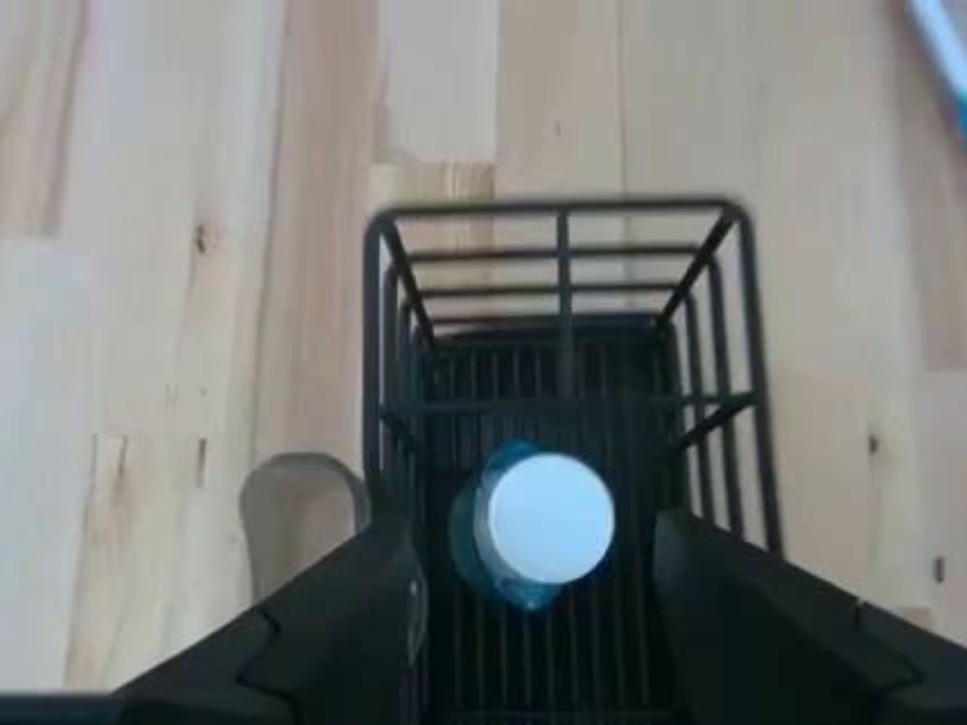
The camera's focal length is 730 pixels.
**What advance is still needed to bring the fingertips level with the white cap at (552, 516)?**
Roughly 2.4 centimeters.

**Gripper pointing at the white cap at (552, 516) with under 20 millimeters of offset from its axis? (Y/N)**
Y.

